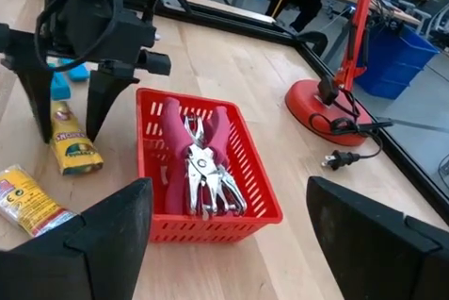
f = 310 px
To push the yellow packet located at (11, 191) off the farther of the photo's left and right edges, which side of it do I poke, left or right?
left

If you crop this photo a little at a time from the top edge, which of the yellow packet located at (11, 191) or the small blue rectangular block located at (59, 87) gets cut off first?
the small blue rectangular block

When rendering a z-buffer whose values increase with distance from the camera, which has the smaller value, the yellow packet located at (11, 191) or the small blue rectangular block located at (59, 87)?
the yellow packet

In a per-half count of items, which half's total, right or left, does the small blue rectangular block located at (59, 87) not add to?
right

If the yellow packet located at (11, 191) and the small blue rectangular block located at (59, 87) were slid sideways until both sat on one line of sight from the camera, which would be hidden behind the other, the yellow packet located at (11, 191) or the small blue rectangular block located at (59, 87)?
the small blue rectangular block

